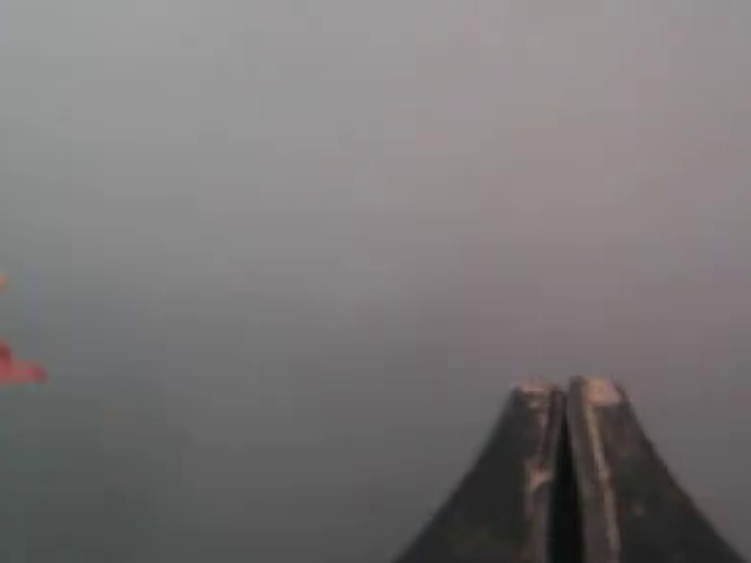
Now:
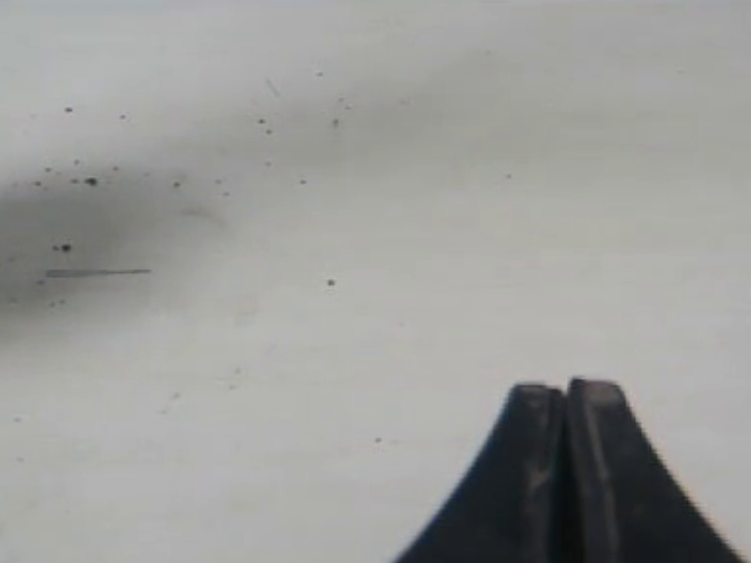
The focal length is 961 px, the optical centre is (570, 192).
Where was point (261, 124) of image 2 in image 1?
out of view
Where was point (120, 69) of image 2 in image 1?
out of view
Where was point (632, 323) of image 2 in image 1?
out of view
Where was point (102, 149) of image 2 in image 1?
out of view
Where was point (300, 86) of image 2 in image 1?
out of view
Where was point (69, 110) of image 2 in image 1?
out of view
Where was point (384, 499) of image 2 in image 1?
out of view
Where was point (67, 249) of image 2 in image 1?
out of view
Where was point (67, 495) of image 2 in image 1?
out of view
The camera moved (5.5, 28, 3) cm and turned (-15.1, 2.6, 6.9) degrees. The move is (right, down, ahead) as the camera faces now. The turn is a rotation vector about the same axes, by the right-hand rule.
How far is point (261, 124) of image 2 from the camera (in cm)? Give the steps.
Match in image 1: out of view, so can't triangulate
Depth by eye ≈ 52.4 cm
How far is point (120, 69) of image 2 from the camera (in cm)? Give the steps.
Match in image 1: out of view, so can't triangulate
Depth by eye ≈ 57.0 cm
